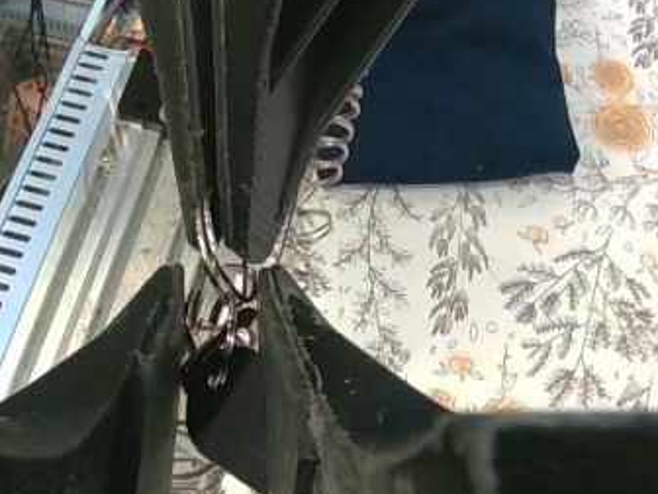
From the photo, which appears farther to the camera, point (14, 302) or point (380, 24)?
point (14, 302)

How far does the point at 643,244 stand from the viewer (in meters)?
0.498

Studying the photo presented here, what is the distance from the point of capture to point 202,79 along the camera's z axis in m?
0.134

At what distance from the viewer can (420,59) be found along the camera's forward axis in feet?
1.635

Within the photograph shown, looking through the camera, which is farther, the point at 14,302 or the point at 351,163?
the point at 351,163

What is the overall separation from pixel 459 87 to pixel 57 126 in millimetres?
259

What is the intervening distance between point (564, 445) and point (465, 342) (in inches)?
16.87

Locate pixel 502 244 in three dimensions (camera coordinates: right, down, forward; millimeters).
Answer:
(104, -3, 486)

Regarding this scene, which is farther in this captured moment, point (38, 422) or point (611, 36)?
point (611, 36)

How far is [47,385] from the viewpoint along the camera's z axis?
86mm

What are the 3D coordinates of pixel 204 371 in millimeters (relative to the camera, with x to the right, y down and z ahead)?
(-23, 22, 139)

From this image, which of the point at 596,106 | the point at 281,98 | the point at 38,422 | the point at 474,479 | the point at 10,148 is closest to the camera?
the point at 474,479

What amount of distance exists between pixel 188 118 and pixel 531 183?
1.312 feet

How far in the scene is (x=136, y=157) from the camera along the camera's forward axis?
0.477 m

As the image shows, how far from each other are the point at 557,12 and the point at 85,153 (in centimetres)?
35.2

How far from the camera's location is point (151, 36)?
13.1 cm

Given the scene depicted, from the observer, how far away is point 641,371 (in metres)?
0.464

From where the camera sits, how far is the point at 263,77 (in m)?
0.132

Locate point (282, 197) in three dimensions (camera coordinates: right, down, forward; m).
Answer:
(-0.009, -0.010, 0.154)

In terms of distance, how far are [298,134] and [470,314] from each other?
1.076 ft

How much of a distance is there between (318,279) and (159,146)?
13.4 centimetres

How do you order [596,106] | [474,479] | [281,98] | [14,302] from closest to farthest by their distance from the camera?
[474,479] < [281,98] < [14,302] < [596,106]

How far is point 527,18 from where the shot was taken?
0.502 metres
